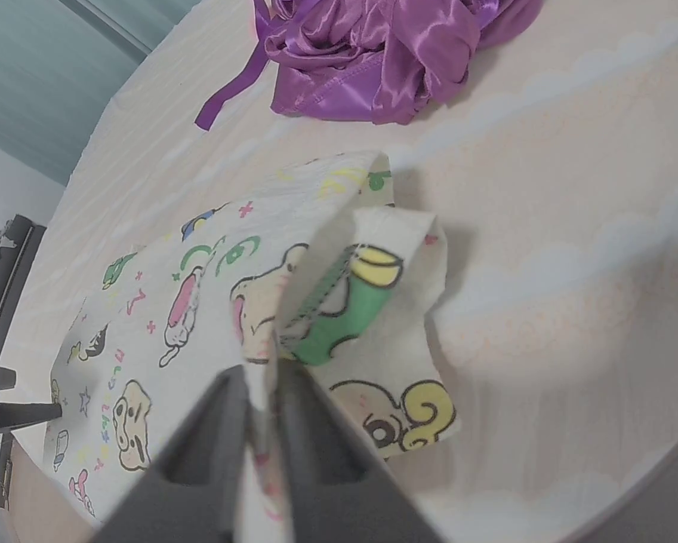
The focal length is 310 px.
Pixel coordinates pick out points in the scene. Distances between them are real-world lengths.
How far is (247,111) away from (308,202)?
204mm

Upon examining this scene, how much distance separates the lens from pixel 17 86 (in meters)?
0.975

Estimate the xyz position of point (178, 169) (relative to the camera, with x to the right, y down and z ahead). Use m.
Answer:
(-0.171, -0.106, 0.289)

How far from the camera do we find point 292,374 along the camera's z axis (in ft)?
0.277

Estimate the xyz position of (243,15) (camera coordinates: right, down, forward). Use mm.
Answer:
(-139, -429, 392)

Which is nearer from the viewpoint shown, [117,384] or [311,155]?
[117,384]

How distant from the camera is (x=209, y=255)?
12.8 centimetres

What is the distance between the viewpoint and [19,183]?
1.487 metres

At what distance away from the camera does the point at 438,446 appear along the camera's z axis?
10.8cm

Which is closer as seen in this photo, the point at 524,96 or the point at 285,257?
the point at 285,257

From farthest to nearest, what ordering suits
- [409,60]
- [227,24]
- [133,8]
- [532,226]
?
[133,8], [227,24], [409,60], [532,226]

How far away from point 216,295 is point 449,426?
0.283 feet

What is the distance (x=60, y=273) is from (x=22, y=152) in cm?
227.0

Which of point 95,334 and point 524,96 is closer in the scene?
point 524,96

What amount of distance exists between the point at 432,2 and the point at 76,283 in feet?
1.719

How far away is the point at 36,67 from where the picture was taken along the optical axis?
931 mm

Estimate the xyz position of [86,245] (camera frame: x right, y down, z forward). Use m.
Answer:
(-0.405, -0.025, 0.394)

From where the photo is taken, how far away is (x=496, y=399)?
0.104 m

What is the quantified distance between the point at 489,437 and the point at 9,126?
9.022ft

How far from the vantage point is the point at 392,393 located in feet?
0.320

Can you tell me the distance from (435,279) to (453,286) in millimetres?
19

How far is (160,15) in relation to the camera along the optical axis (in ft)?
3.163

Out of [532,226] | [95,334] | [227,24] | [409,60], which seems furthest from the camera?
[227,24]
